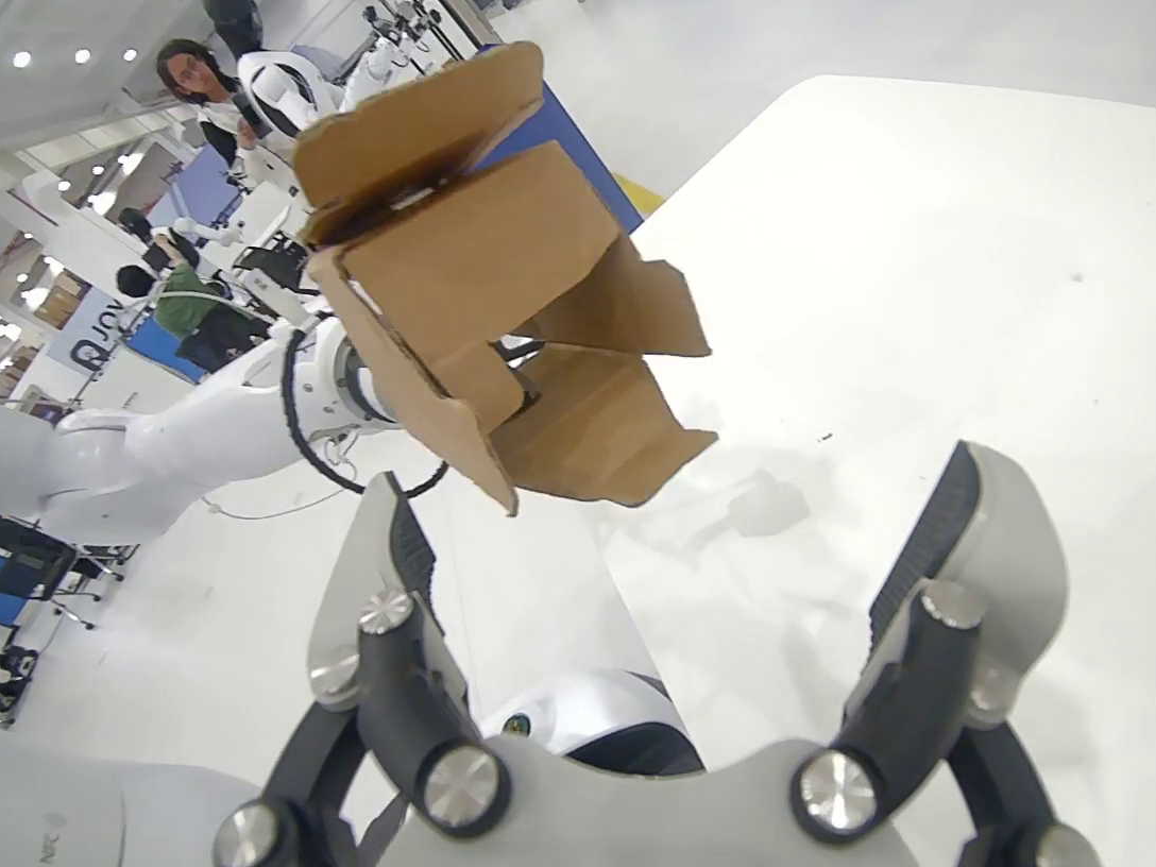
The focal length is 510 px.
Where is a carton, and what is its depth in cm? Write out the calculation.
Position in the image: (437, 258)
Edge pixels: (390, 91), (628, 505)
Span in pixels = sqrt((628 - 390)**2 + (505 - 91)**2) = 478 px
Physical span ~ 13.2 cm
Distance from the camera = focal length * physical span / span in pixels = 510 * 13.2 / 478 = 14.1 cm
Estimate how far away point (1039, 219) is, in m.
0.397
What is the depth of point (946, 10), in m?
1.773
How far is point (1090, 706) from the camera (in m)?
0.241
